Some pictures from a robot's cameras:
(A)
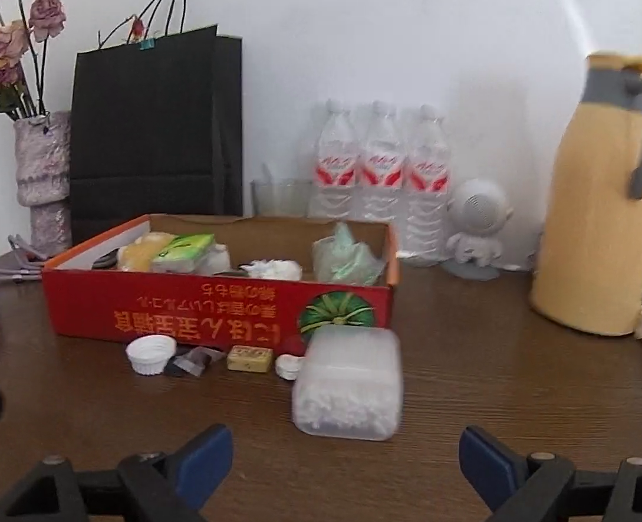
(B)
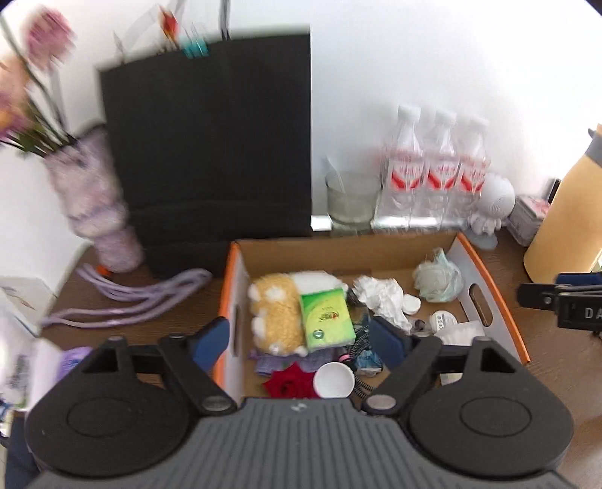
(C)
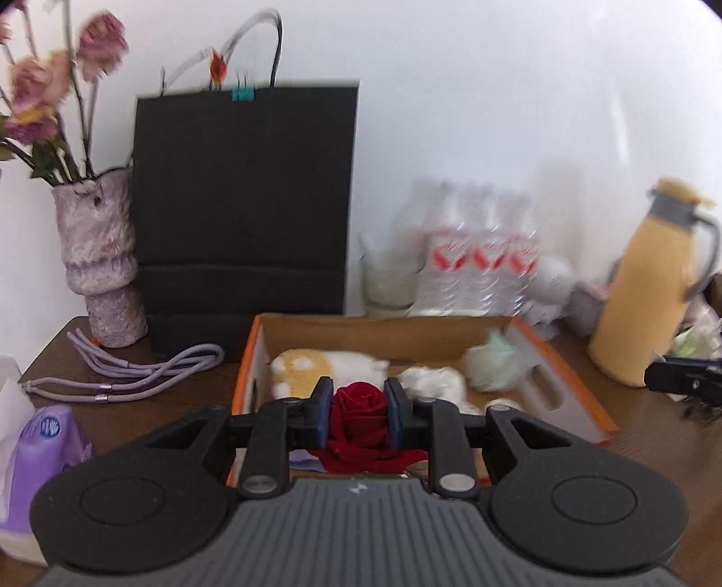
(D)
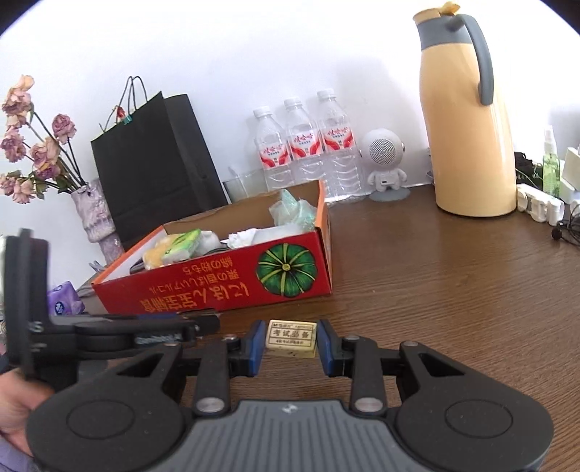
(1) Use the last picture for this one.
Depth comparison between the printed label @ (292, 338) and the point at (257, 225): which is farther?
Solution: point at (257, 225)
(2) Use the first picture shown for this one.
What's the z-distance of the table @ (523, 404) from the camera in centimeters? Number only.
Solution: 29.0
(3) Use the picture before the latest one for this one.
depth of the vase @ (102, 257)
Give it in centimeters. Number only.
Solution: 32.0
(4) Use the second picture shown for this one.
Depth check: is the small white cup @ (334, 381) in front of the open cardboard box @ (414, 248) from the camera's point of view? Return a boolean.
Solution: true
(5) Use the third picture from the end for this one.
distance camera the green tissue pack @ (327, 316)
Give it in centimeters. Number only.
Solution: 28.8
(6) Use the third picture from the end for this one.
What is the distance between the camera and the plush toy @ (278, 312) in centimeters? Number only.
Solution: 29.4
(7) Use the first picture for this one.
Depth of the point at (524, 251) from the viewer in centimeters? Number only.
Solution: 61.7
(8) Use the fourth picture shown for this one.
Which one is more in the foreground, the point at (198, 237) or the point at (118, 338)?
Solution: point at (118, 338)
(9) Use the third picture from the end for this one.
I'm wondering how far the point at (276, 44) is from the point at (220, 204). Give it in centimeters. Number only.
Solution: 19.9
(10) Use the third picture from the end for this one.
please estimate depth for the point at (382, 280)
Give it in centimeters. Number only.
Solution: 37.0
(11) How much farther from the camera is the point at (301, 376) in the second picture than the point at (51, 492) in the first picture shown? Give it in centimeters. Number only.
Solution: 19.7
